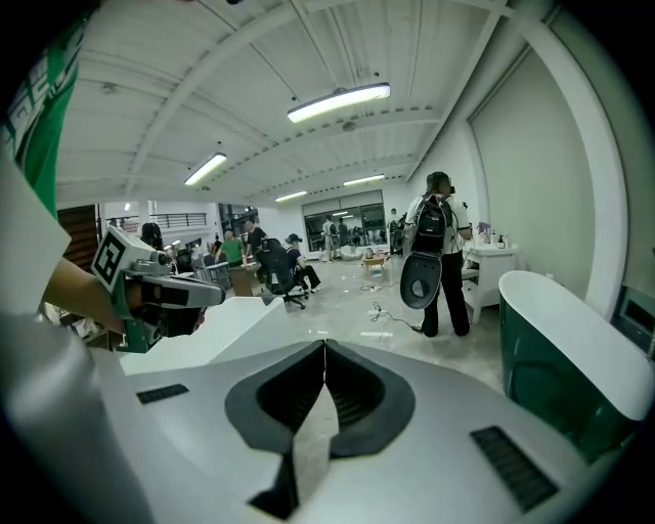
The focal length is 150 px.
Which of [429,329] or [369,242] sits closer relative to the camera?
[429,329]

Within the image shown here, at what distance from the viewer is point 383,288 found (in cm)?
265.8

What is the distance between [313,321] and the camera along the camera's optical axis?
1.937 m

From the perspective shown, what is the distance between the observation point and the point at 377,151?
309.2 cm

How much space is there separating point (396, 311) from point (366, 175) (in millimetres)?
3866

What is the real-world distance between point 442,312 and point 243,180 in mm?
4921

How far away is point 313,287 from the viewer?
2.909 metres

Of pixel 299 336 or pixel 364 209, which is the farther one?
pixel 364 209

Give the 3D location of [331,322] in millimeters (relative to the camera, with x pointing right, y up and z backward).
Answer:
(50, -738, -1865)

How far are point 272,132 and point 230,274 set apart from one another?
2562mm

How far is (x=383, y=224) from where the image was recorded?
4.514 m

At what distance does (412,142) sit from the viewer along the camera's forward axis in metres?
2.615

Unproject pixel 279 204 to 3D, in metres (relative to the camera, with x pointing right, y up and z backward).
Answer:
(-1.494, 1.900, -4.608)

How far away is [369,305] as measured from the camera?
2139 millimetres

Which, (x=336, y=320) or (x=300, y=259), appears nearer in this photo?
(x=336, y=320)

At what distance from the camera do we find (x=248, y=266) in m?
2.623

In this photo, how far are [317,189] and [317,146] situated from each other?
180.5 centimetres
